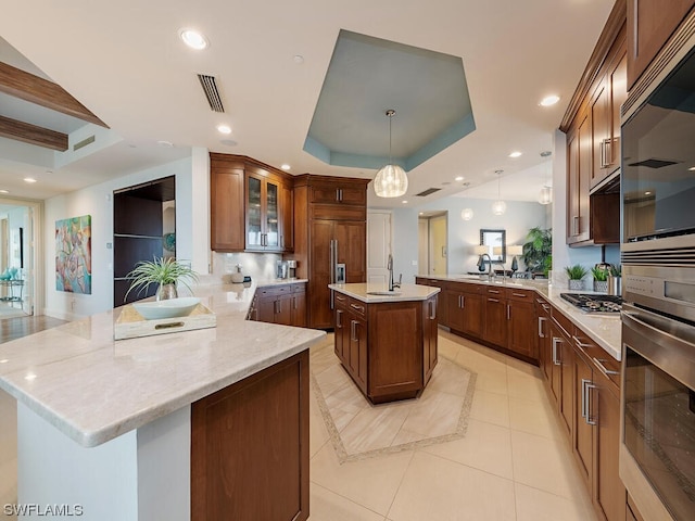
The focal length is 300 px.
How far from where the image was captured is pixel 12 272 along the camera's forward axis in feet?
23.4

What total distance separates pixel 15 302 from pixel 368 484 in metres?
9.52

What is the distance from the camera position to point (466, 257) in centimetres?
784

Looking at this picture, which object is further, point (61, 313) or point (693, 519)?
point (61, 313)

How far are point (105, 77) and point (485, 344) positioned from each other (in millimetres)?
4853

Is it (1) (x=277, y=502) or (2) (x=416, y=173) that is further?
(2) (x=416, y=173)

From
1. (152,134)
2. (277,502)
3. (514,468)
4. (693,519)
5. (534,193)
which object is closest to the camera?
(693,519)

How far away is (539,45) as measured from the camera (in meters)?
1.85

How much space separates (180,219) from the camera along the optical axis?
4.09 metres

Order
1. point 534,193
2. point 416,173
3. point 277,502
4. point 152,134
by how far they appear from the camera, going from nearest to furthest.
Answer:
point 277,502, point 152,134, point 416,173, point 534,193

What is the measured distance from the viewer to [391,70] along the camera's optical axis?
2.62 metres

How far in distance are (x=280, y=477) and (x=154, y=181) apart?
465 cm

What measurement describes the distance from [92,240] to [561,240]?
7225 mm

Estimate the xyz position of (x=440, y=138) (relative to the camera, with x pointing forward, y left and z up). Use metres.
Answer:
(3.86, -1.20, 1.58)

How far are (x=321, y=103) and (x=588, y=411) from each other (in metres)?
3.32

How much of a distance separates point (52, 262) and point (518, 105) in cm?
866

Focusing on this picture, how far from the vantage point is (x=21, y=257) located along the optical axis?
7098mm

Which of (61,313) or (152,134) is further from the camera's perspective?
(61,313)

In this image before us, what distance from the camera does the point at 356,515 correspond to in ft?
4.70

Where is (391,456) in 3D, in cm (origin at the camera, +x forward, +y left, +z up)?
(185, -27, -122)

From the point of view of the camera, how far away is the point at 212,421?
0.84 metres

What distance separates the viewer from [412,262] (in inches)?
296

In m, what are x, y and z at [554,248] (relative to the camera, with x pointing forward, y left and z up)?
(3.09, -2.15, 0.13)
